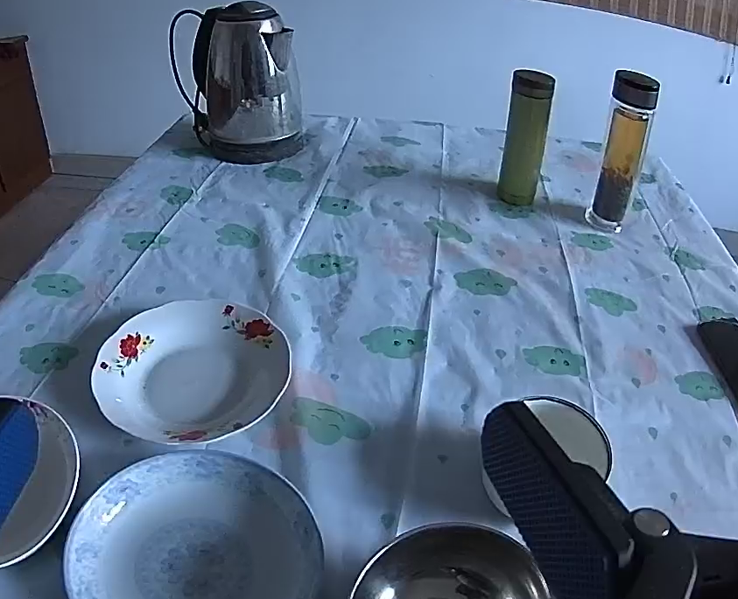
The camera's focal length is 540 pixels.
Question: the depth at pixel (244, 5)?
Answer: around 71.6cm

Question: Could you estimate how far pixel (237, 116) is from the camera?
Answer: around 78.7cm

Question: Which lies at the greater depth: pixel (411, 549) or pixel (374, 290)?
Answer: pixel (374, 290)

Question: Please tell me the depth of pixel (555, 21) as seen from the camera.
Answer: around 175.0cm

